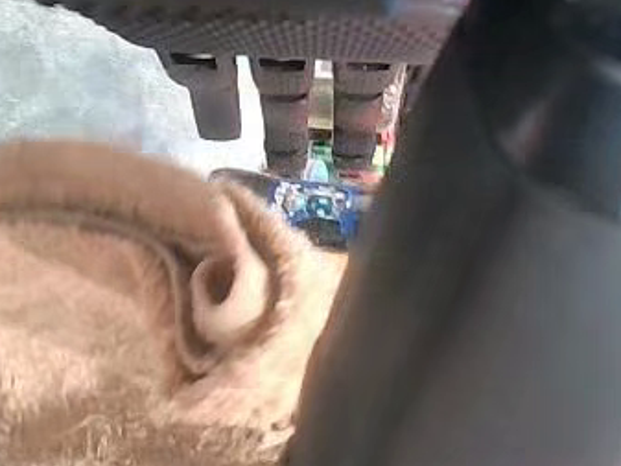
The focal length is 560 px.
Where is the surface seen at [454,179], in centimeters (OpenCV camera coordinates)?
(1.7, -0.7, 6.8)

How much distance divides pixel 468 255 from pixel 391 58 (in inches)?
1.40

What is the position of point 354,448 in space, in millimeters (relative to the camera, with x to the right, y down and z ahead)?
(6, 30, 78)

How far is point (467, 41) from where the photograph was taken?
0.064 m

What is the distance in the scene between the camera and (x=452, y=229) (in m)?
0.069

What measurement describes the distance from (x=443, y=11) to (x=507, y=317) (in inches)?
1.49

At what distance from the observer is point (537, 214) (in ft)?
0.202

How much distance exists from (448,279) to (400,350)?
12mm

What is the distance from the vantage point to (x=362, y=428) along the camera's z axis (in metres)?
0.078

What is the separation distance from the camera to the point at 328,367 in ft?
0.282

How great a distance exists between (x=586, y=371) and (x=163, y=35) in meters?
0.070

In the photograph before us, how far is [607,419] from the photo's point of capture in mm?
65

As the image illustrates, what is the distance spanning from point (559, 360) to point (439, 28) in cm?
4.4

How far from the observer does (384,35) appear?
7.6 cm

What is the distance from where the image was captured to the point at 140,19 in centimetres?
7.4

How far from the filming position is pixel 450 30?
0.069 metres

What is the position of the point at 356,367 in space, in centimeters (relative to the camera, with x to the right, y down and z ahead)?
(0.6, 1.9, 8.1)
